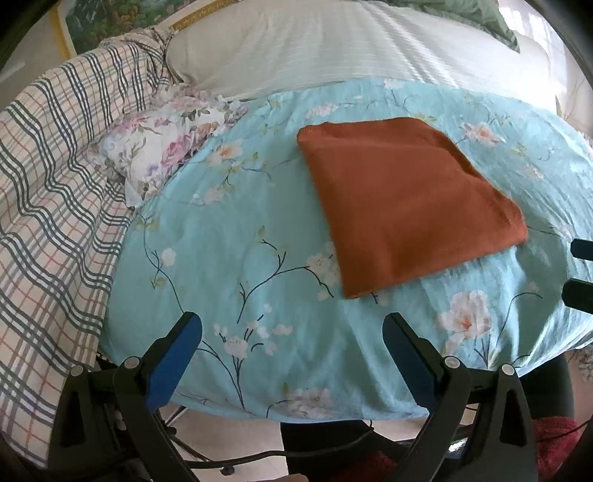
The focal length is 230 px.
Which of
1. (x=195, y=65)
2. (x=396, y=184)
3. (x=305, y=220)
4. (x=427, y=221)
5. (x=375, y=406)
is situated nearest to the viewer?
(x=375, y=406)

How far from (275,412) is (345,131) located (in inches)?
16.80

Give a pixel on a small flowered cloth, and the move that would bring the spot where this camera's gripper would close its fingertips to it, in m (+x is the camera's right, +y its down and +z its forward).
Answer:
(163,137), offset (-0.320, -0.313, 0.328)

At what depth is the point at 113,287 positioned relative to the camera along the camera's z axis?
298 mm

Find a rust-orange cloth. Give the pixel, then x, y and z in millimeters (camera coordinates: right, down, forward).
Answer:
[404, 200], at (123, -53, 226)

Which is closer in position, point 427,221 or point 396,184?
point 427,221

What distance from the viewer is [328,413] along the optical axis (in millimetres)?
188

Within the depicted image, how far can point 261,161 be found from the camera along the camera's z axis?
414mm

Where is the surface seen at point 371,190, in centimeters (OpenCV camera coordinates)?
(9.1, -6.7, 24.6)

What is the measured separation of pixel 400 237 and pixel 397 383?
0.14 meters

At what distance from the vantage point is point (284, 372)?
0.633ft

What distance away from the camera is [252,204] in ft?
1.11

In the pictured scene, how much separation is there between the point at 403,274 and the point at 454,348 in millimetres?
88

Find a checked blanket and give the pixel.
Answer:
(56,193)

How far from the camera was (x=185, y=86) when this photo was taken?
0.58m

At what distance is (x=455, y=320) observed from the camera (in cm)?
16.6

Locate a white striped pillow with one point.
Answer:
[334, 45]

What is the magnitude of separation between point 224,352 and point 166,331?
3.32 inches

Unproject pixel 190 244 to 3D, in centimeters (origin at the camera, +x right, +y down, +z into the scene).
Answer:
(-14.9, -0.8, 31.6)

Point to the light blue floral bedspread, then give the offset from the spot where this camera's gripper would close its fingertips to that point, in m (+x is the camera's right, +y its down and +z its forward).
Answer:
(237,237), offset (-0.072, -0.050, 0.170)

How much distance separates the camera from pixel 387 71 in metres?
0.48

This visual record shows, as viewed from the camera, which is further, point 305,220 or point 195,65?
point 195,65
